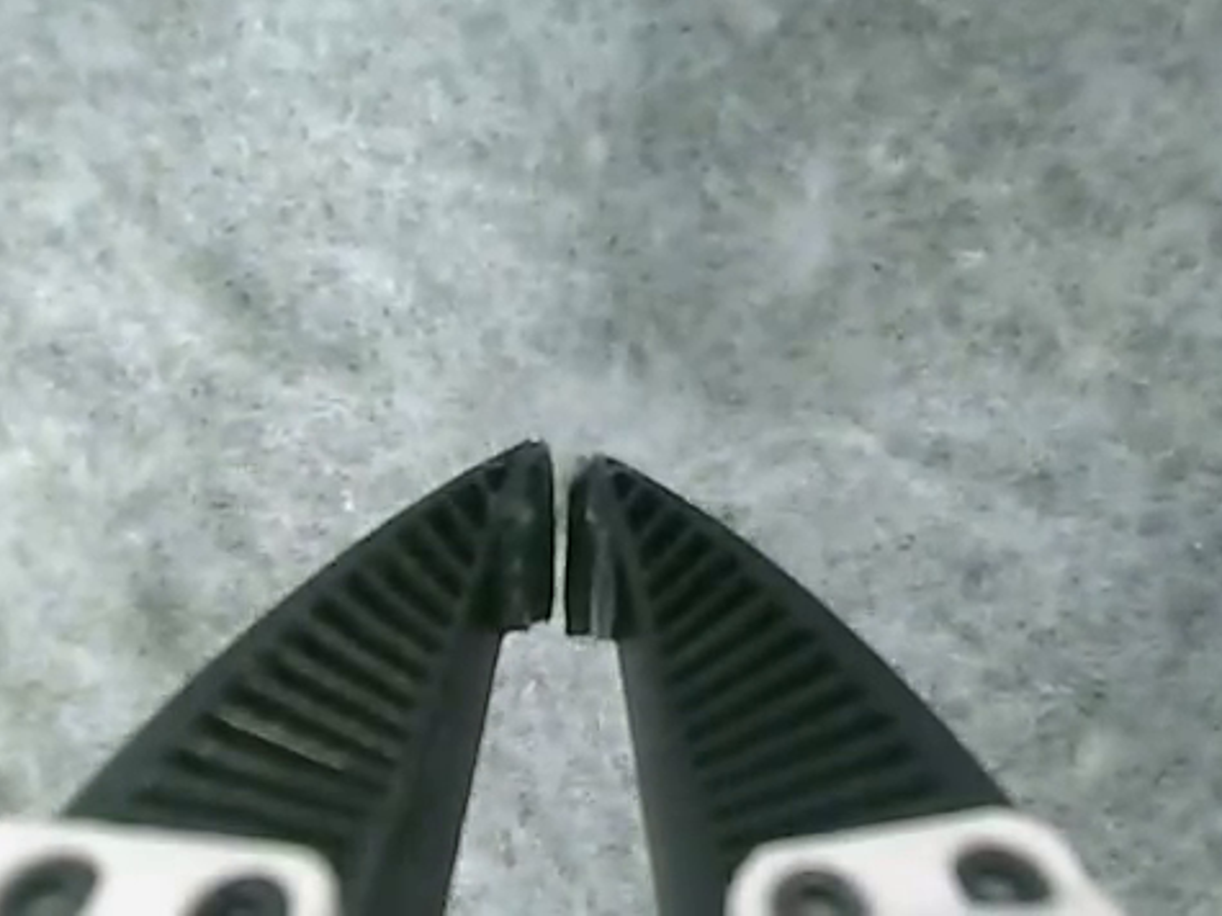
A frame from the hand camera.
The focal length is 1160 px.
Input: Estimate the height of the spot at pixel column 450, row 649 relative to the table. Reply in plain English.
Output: It's 4.6 cm up.
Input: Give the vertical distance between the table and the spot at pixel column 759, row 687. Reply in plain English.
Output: It's 4.9 cm up.
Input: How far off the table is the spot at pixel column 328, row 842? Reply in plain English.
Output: Its height is 6.7 cm.
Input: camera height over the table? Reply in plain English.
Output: The camera is at 13.4 cm.
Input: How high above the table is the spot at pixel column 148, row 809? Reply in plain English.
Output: Its height is 6.7 cm.
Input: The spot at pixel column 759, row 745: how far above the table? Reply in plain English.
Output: Its height is 5.5 cm.
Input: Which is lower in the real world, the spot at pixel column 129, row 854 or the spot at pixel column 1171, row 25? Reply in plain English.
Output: The spot at pixel column 1171, row 25 is lower.
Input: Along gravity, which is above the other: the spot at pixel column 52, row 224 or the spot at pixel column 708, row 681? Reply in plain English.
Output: The spot at pixel column 708, row 681 is higher.
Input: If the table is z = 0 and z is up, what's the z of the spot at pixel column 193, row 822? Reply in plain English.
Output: Its height is 6.7 cm.
